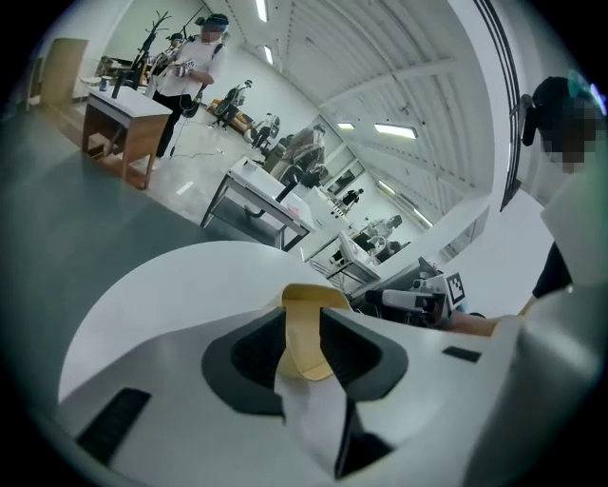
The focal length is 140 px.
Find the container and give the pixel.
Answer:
(306, 328)

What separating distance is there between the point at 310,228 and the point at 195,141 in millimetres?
2805

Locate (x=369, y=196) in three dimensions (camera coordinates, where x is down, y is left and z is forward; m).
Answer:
(-1.633, -2.368, 4.770)

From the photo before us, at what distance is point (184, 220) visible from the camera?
805 millimetres

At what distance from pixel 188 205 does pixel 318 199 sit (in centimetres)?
290.6

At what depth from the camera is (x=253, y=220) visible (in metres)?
1.155

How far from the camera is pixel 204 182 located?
1571 millimetres

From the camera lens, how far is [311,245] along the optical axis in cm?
268.4

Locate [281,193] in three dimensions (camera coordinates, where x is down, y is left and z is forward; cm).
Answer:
(-29.6, 13.1, 84.8)

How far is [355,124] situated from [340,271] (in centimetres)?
459.5

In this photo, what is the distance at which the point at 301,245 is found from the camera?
7.941ft

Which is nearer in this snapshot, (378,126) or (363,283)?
(363,283)

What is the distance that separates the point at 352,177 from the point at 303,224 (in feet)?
15.001

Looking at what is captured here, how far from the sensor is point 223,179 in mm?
719

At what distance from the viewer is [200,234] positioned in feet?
2.778

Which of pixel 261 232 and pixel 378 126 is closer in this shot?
pixel 261 232

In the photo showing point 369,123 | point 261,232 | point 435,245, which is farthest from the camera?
point 369,123

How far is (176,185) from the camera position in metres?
1.199
